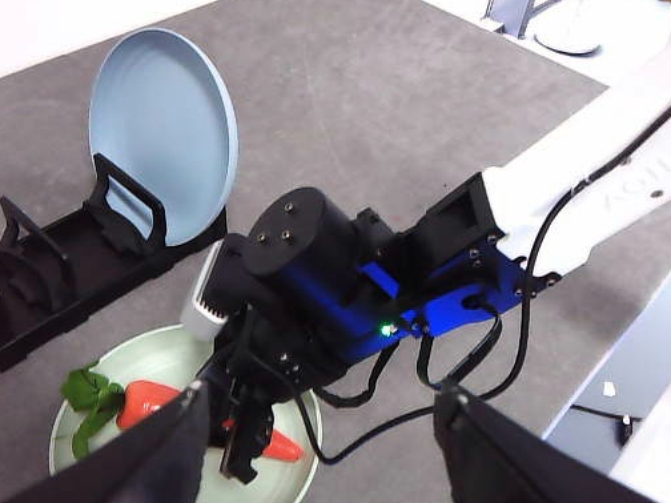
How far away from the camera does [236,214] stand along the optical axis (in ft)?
2.160

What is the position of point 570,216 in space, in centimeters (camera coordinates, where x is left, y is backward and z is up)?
(-12.1, -31.7, 1.8)

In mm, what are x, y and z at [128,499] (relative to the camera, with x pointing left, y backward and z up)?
(30, -87, -37)

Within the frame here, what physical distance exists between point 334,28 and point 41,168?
1.647 ft

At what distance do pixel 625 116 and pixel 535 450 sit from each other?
0.791 feet

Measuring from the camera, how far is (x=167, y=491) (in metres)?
0.101

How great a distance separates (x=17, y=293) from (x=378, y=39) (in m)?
0.652

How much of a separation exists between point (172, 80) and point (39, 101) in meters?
0.305

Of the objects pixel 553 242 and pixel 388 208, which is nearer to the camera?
pixel 553 242

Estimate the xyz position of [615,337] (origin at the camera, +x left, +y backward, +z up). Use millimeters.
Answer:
(-267, -581, -82)

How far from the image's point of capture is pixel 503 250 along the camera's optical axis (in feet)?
1.085

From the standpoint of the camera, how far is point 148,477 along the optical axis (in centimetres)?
9.4

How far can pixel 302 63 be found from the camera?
888 mm

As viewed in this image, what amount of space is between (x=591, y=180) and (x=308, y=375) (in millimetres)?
200

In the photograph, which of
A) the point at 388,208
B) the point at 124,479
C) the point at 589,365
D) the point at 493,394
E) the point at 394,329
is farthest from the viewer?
the point at 388,208

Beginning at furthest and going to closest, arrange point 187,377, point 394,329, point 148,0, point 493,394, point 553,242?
point 148,0, point 187,377, point 493,394, point 394,329, point 553,242

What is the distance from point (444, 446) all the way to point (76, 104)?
0.783m

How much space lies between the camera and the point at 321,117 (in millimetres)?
797

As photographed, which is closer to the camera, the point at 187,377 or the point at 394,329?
the point at 394,329

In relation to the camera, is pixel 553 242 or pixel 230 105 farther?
pixel 230 105

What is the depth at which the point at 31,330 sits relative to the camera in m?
0.512

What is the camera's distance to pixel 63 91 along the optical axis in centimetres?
80.1

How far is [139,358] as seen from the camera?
0.504m
